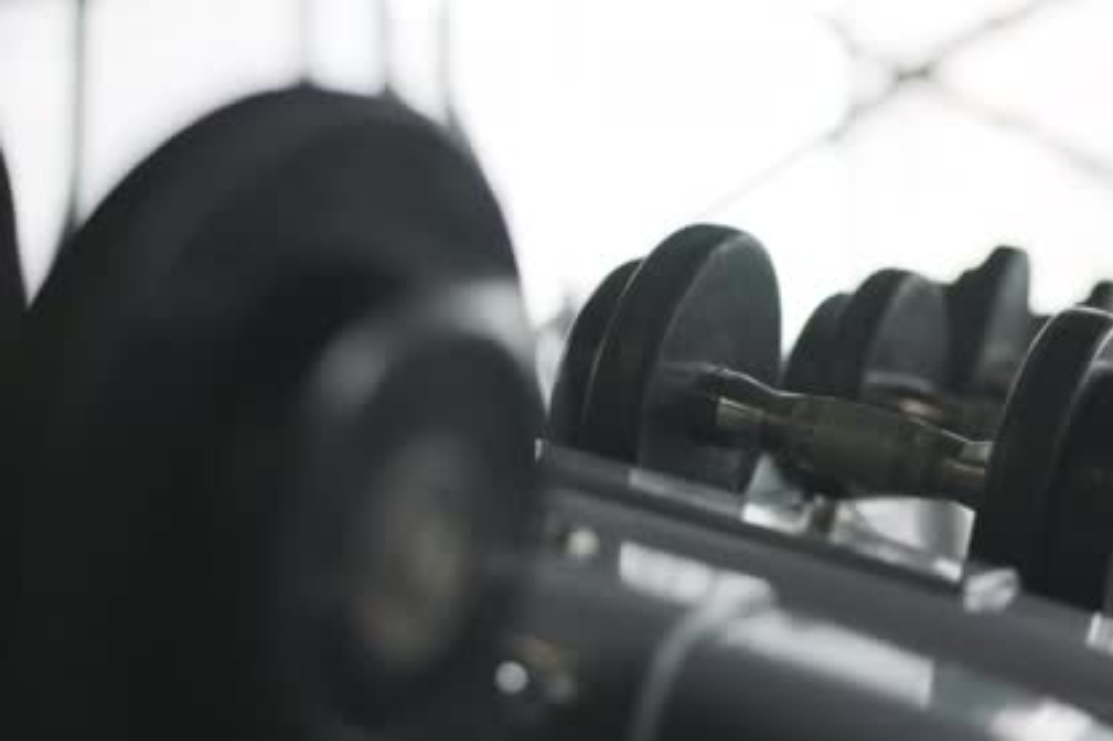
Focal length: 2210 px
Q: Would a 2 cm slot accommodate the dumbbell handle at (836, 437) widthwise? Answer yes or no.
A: no
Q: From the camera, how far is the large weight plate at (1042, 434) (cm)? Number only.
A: 107.1
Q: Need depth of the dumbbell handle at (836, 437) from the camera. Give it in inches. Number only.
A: 46.3
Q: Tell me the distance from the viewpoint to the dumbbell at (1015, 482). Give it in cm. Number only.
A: 107.4
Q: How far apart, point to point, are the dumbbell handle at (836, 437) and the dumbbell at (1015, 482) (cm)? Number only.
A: 13.4
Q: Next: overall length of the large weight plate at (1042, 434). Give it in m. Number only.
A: 0.132
